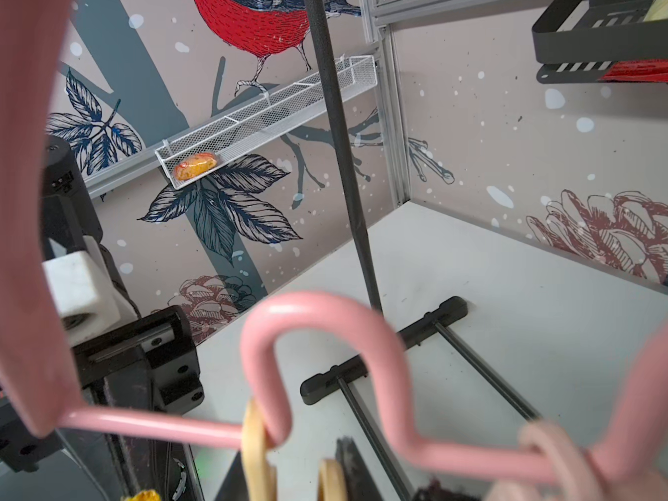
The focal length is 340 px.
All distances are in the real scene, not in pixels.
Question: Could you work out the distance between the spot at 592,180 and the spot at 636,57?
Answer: 0.302 m.

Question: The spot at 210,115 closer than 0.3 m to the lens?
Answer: No.

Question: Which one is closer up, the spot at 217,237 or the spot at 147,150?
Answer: The spot at 147,150.

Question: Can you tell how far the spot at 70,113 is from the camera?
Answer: 0.514 m.

